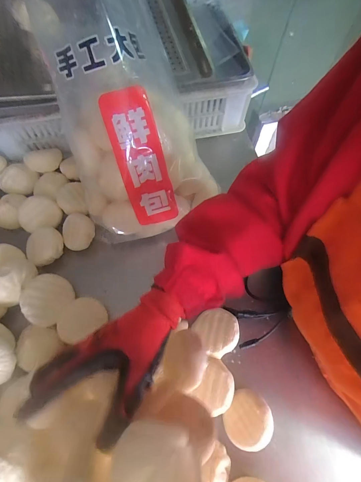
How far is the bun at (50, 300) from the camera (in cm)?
46.6
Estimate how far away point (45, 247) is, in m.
0.49
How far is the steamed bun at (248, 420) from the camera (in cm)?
40.6
